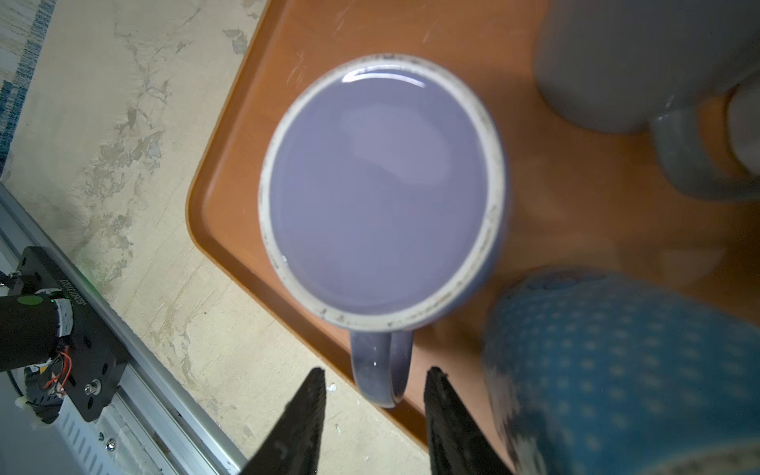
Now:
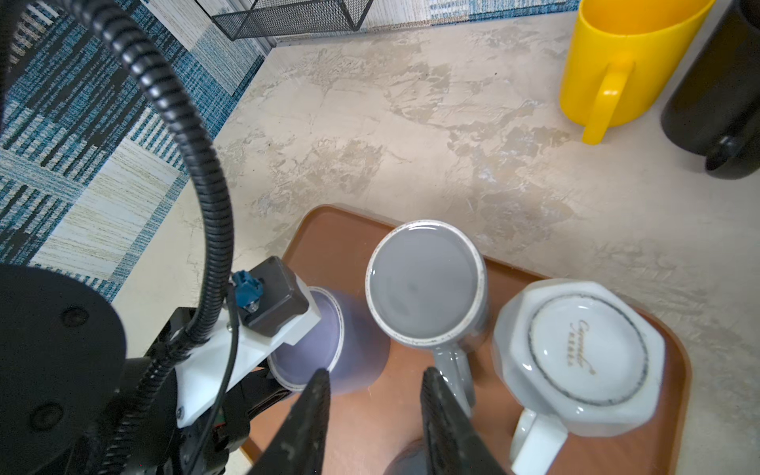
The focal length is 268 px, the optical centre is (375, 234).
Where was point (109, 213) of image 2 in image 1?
out of view
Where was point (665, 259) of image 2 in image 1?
out of view
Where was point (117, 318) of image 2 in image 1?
moved
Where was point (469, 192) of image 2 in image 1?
out of view
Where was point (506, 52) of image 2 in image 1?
out of view
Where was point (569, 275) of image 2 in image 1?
out of view
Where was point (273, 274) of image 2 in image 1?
moved
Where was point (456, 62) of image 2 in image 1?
out of view
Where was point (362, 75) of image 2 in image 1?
out of view
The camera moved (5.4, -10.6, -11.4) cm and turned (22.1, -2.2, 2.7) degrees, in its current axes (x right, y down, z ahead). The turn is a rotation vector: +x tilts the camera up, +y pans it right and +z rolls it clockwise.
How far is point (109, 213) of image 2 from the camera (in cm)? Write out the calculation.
Match in image 1: out of view, so can't triangulate
Depth by eye ≈ 52.5 cm
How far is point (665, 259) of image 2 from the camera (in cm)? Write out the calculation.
Match in image 1: out of view, so can't triangulate
Depth by eye ≈ 21.5 cm
